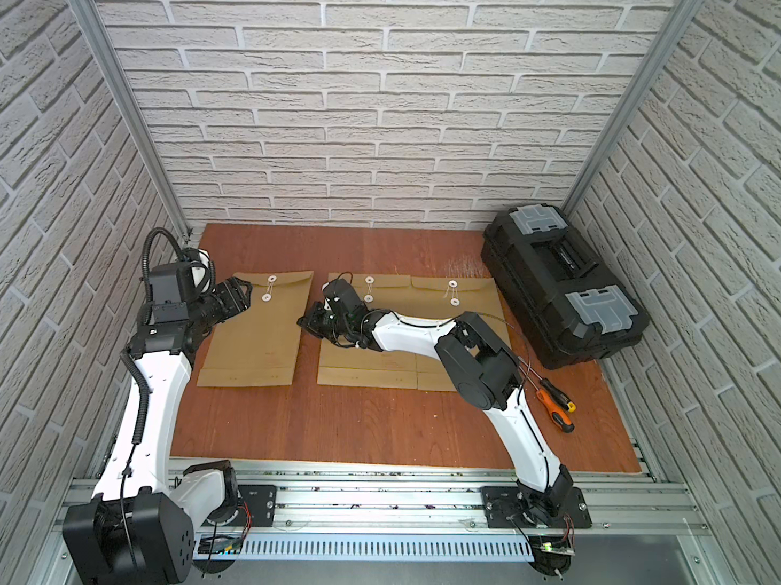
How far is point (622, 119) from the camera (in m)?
0.928
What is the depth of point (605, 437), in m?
0.852
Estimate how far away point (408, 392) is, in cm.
90.1
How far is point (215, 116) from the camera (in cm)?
97.9
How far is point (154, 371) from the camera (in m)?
0.498
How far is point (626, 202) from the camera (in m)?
0.949
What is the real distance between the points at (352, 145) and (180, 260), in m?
0.573
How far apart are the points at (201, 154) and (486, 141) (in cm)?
77.5
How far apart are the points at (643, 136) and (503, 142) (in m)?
0.305
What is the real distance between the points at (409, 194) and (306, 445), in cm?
74.8
